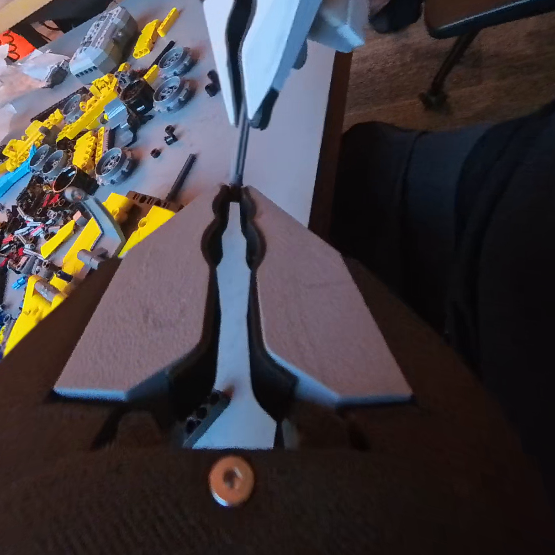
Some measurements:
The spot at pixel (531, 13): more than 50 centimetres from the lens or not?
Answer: No.
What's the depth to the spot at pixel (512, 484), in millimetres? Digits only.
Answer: 62
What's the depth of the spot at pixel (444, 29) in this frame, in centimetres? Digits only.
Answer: 26.8
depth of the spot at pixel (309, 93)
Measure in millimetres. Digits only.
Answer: 235
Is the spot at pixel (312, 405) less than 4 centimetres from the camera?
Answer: No.
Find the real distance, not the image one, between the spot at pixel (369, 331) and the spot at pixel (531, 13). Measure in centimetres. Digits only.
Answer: 29.5
